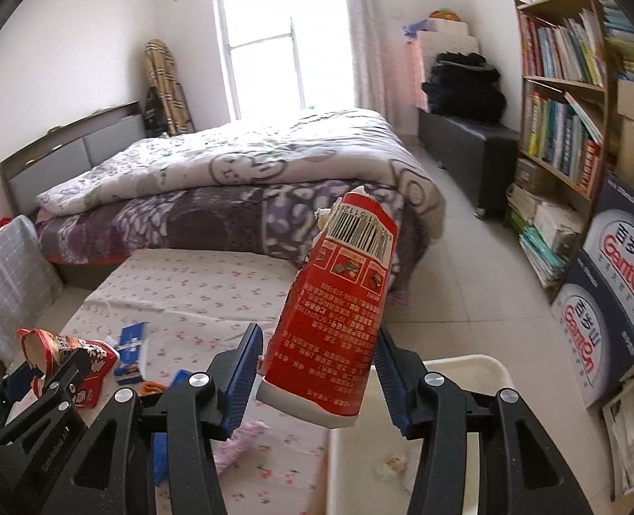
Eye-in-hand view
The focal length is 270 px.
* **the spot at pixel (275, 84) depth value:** 212.3 cm
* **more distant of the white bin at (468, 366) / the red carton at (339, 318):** The white bin
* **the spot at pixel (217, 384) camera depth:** 7.5 cm
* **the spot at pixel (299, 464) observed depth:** 20.3 cm
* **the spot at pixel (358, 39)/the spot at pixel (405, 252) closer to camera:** The spot at pixel (405, 252)
